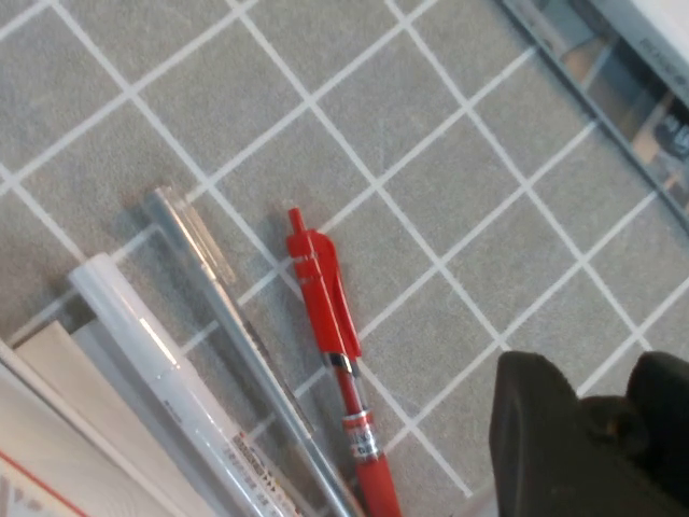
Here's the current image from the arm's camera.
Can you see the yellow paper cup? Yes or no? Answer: No
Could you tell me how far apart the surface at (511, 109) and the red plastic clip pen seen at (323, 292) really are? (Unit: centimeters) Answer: 10.4
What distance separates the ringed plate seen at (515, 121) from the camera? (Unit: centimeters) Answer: Not visible
